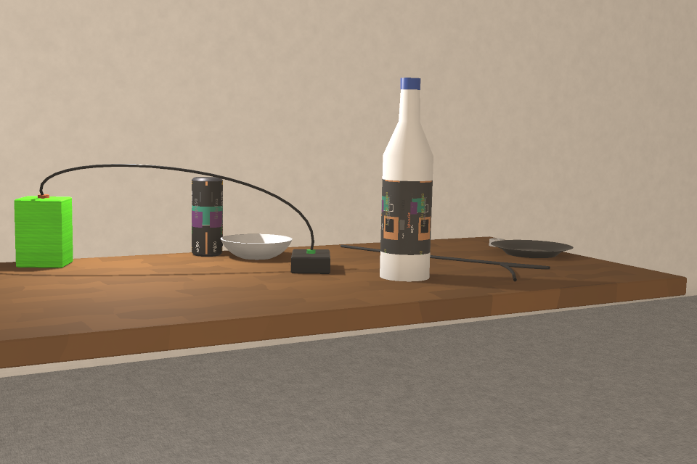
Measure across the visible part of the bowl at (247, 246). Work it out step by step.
Physical size ≈ 10.4 cm
Endpoints: (225, 246), (287, 246)
Size in the image = 287 − 225 = 62 px
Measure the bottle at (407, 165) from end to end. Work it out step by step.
Physical size ≈ 30.1 cm
Endpoints: (404, 281), (410, 78)
Size in the image = √((410 − 404)² + (281 − 78)²) = 203 px
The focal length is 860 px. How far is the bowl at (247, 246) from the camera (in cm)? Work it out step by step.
Distance = focal length × physical size ÷ size in the image = 860 × 10.4 ÷ 62 = 144.3 cm
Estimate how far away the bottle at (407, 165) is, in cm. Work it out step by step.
Distance = focal length × physical size ÷ size in the image = 860 × 30.1 ÷ 203 = 127.5 cm
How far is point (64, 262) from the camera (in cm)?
134.0
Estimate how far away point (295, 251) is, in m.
1.377
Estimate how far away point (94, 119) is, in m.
3.482
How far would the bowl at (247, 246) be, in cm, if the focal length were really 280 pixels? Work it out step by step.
Distance = focal length × physical size ÷ size in the image = 280 × 10.4 ÷ 62 = 47.0 cm
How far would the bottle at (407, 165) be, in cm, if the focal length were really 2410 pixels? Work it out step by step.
Distance = focal length × physical size ÷ size in the image = 2410 × 30.1 ÷ 203 = 357.3 cm
